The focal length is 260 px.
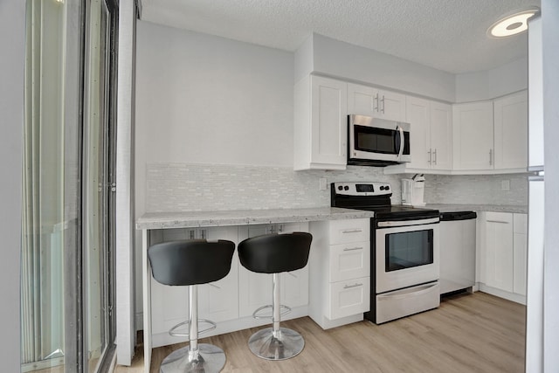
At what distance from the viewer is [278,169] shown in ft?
8.24

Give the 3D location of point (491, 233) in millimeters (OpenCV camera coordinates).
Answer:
(2361, 526, 2846)

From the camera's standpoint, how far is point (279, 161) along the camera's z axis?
8.31ft

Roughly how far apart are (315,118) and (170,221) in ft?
5.01

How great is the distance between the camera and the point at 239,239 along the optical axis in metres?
2.16

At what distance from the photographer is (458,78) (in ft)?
10.3

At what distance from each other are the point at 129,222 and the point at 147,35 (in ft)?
5.06

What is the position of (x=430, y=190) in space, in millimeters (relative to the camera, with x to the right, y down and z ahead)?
(2043, 59, 3461)

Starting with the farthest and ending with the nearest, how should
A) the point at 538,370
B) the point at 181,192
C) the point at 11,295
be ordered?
1. the point at 181,192
2. the point at 538,370
3. the point at 11,295

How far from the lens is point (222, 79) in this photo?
2.33 m

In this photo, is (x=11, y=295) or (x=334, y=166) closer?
(x=11, y=295)

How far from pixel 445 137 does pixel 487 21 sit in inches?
50.3

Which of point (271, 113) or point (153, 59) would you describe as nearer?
point (153, 59)

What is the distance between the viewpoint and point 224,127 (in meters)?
2.33

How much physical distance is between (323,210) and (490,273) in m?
2.14

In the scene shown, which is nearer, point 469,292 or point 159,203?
point 159,203

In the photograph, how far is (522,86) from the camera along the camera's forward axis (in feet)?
9.05

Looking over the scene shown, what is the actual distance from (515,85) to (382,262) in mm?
2546

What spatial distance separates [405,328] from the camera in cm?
216

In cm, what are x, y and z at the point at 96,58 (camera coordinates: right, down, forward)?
(-106, -74, 148)

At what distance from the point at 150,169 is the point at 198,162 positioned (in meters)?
0.38

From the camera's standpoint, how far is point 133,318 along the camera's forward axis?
177cm

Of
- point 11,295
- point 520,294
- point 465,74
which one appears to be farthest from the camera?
point 465,74
